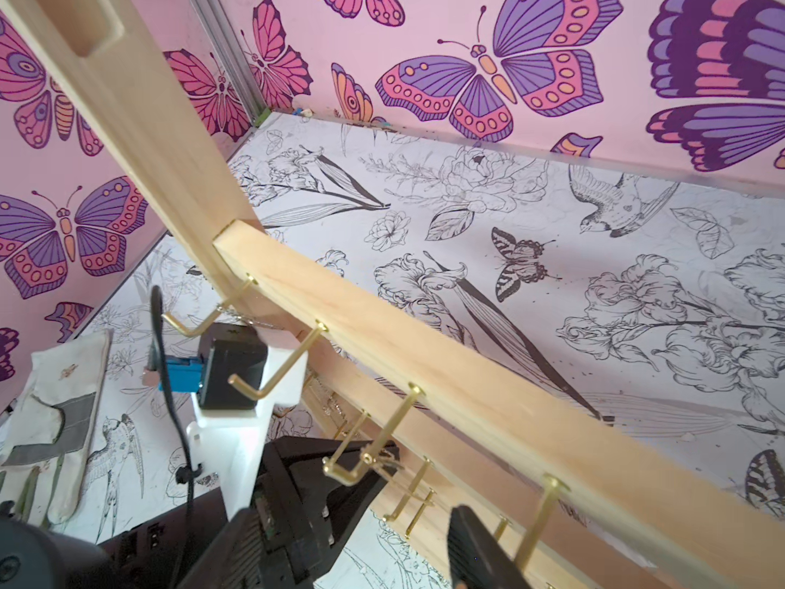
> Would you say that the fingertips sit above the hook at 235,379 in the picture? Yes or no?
no
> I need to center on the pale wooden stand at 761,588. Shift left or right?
right
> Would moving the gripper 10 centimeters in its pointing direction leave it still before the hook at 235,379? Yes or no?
no
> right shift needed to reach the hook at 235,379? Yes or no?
no
